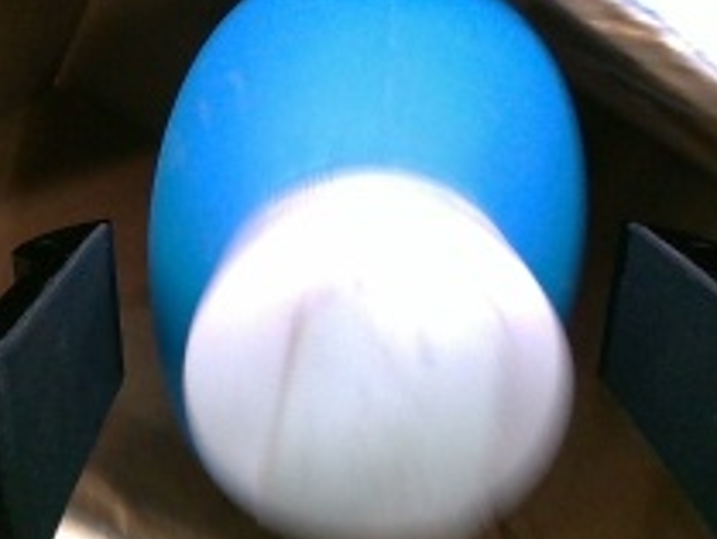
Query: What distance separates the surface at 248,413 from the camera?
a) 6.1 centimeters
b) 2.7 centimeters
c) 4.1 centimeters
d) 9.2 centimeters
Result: d) 9.2 centimeters
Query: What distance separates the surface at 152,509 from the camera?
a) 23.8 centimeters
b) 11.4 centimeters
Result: b) 11.4 centimeters
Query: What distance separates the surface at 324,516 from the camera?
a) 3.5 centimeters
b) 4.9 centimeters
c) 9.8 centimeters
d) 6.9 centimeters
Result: c) 9.8 centimeters
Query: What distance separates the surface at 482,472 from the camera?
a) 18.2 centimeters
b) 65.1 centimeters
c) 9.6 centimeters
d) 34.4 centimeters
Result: c) 9.6 centimeters
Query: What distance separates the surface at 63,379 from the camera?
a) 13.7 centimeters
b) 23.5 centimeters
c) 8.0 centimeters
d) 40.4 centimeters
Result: c) 8.0 centimeters
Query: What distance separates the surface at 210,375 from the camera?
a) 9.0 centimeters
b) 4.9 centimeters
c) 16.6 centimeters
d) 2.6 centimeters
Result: a) 9.0 centimeters
